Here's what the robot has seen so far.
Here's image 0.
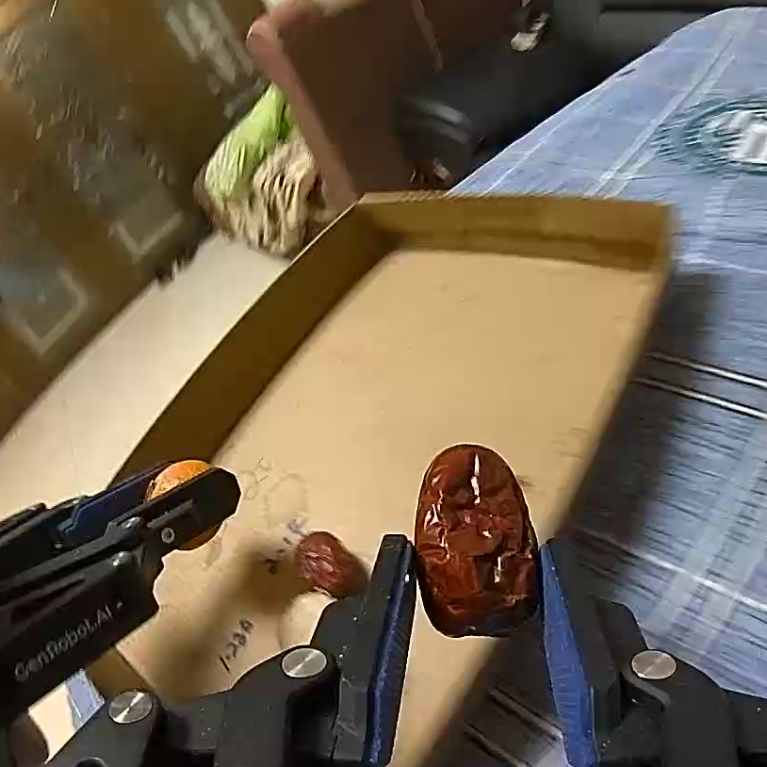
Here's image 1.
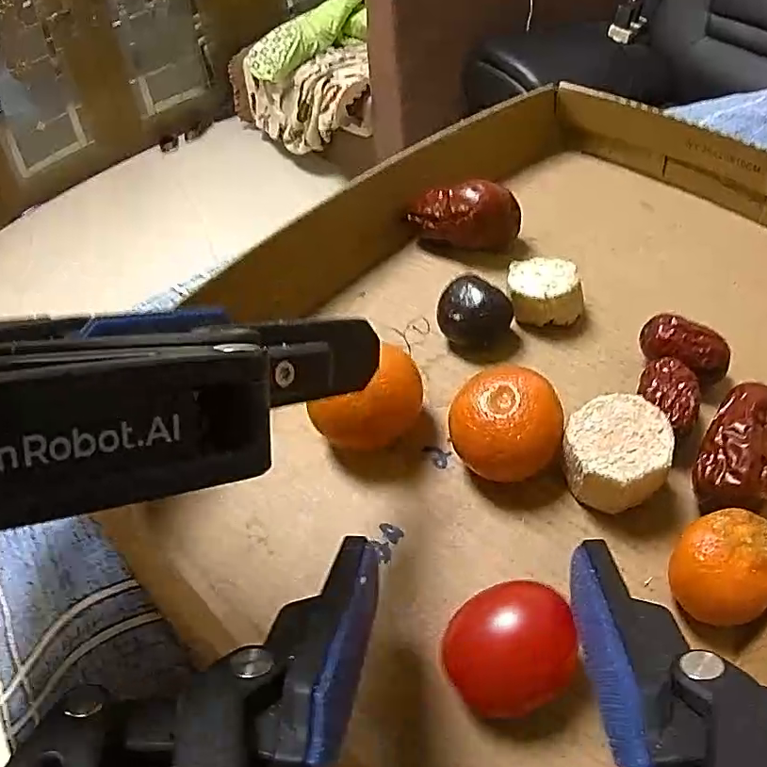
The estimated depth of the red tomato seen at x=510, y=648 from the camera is 11.1 centimetres.
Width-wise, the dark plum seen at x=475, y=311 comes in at 2.5 centimetres.
